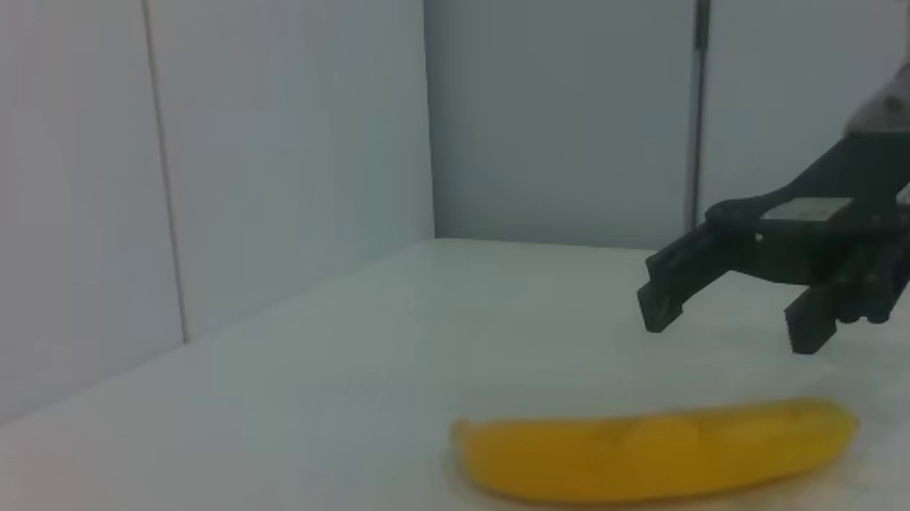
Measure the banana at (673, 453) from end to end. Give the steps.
True size ~ 17.5 cm
Edges: (458, 467), (849, 443)
Size in pixels = sqrt((849 - 458)**2 + (467 - 443)**2) = 392 px
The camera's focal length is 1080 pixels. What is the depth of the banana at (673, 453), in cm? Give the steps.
Distance = focal length * true size / size in pixels = 1080 * 17.5 / 392 = 48.2 cm
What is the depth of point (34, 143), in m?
0.587
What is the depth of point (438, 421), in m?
0.568
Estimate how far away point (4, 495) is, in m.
0.510
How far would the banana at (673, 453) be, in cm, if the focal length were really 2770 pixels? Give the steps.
Distance = focal length * true size / size in pixels = 2770 * 17.5 / 392 = 123.7 cm
